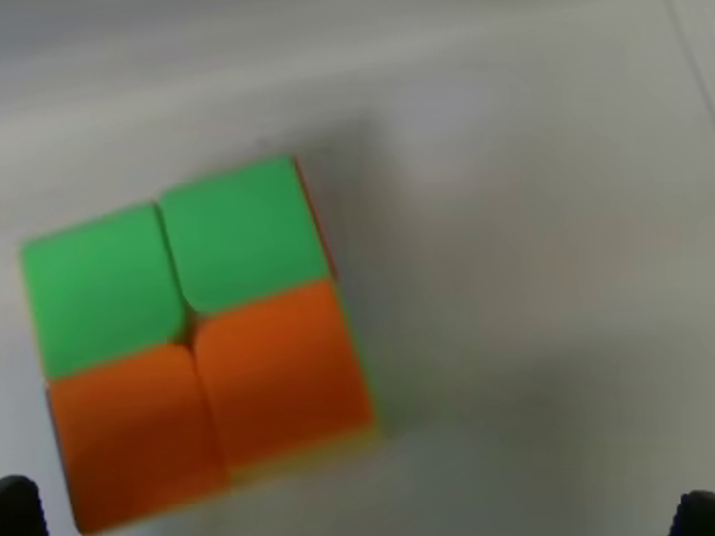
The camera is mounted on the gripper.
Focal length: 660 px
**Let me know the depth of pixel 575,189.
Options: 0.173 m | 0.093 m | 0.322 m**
0.173 m

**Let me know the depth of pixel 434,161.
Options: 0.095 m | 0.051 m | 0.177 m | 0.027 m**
0.177 m

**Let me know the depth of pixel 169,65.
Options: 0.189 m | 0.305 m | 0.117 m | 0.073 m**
0.189 m

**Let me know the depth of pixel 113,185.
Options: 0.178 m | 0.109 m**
0.178 m

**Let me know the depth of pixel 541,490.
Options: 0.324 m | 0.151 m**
0.151 m

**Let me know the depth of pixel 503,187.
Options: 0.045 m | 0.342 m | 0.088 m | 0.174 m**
0.174 m

